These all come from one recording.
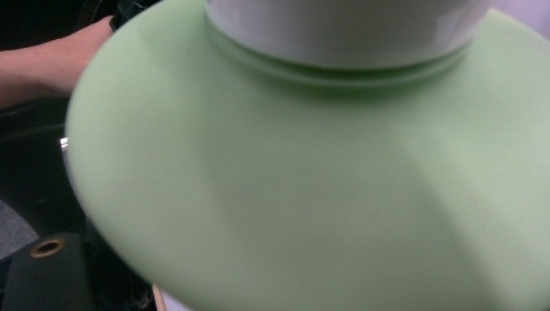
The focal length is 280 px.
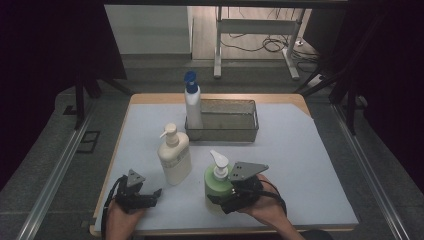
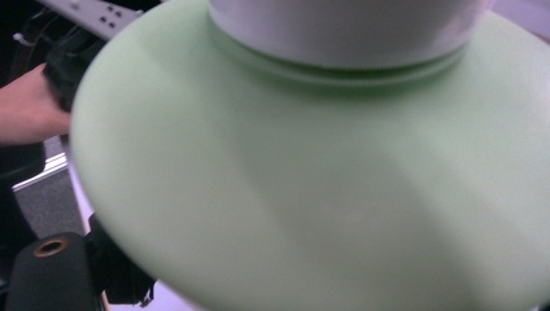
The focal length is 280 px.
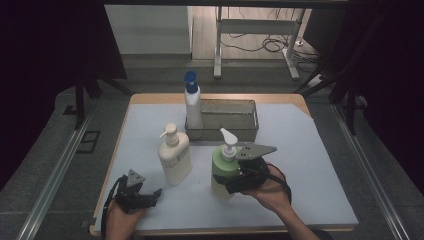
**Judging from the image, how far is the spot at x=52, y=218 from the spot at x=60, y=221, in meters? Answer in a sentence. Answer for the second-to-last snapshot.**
distance from the spot at x=52, y=218 to the spot at x=60, y=221 is roughly 0.040 m

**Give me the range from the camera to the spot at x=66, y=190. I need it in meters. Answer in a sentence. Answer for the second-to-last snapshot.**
Seen from the camera, the spot at x=66, y=190 lies at a depth of 1.183 m.

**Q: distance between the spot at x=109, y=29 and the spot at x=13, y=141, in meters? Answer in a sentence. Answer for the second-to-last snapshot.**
The real-world distance between the spot at x=109, y=29 and the spot at x=13, y=141 is approximately 0.155 m.

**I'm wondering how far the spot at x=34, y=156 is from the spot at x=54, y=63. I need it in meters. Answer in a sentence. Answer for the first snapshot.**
distance from the spot at x=54, y=63 to the spot at x=34, y=156 is roughly 0.127 m

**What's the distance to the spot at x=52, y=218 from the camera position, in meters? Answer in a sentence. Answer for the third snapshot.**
From the lens, the spot at x=52, y=218 is about 1.118 m away.

